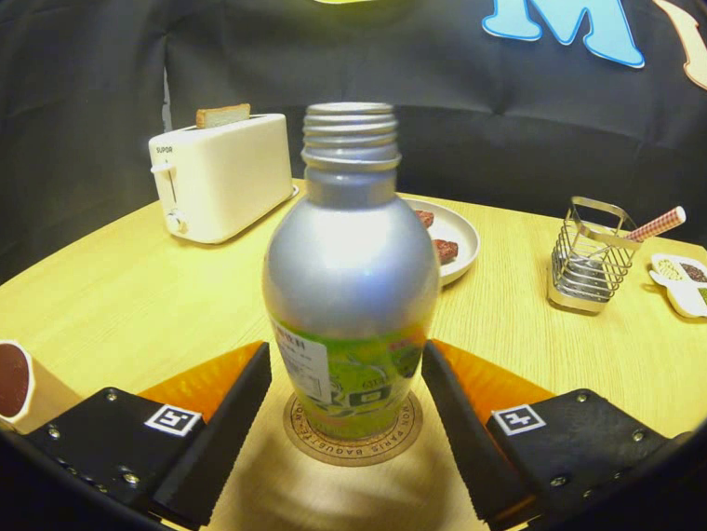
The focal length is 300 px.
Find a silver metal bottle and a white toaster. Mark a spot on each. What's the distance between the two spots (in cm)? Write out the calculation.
Silver metal bottle: at (351, 271), depth ≈ 8.2 cm
White toaster: at (222, 177), depth ≈ 37.5 cm
Offset across the image ≈ 19.0 cm
Depth offset = 37.5 - 8.2 = 29.3 cm
Straight-line distance = √(offset across the image² + depth offset²) = √(19.0² + 29.3²) = 34.9 cm
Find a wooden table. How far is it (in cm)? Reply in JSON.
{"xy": [137, 291], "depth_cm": 30.2}
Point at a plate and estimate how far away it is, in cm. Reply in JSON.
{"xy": [460, 235], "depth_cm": 35.0}
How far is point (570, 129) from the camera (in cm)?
37.8
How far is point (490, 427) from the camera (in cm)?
6.5
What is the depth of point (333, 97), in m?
0.559
